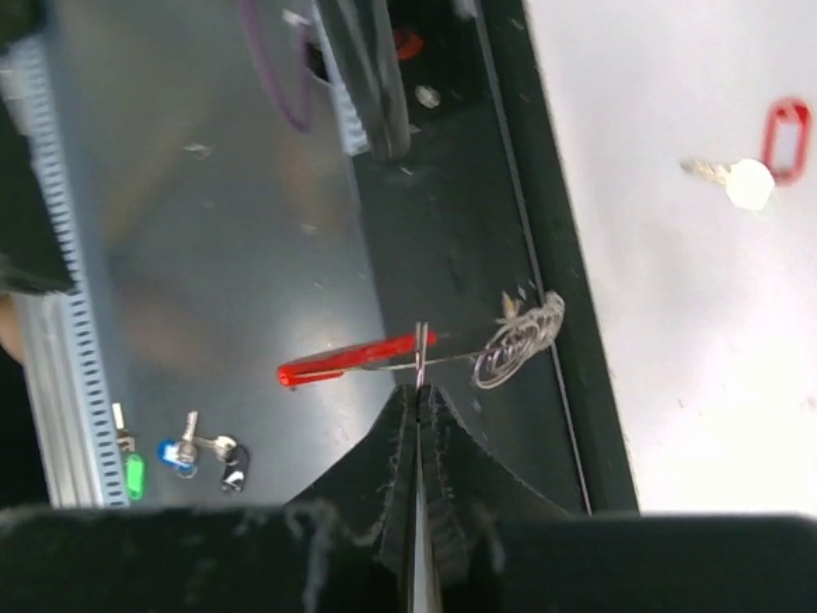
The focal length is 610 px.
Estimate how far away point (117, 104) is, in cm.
59.1
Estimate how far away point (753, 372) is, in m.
0.38
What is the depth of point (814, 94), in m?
0.36
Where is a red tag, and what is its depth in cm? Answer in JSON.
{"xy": [788, 121], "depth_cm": 36.8}
